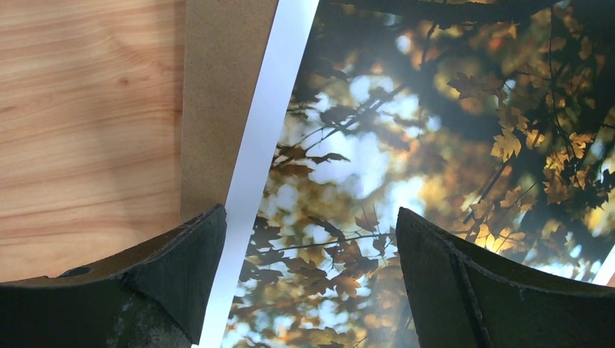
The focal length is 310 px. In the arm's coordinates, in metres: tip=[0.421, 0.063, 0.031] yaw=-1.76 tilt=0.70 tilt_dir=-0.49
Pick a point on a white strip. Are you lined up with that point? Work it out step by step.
White strip: at (242, 219)
Where the gripper would land if lowered vertically: (303, 204)
Error right in the picture ≈ -0.031 m
Error up in the picture ≈ -0.006 m
Picture right, in the arm's axes = (cos(yaw), sin(yaw)) = (cos(-1.76), sin(-1.76)) = (-0.188, -0.982)
Picture up, in the arm's axes = (-sin(yaw), cos(yaw)) = (0.982, -0.188)
Move = error right · picture right + error up · picture up = -0.031 · (-0.188, -0.982) + (-0.006) · (0.982, -0.188) = (0.000, 0.032) m
Goal = tip + move = (0.421, 0.063) + (0.000, 0.032) = (0.421, 0.095) m
Length of the move = √(0.000² + 0.032²) = 0.032 m
Lined up (within 0.02 m)? 0.032 ≥ 0.02, so no
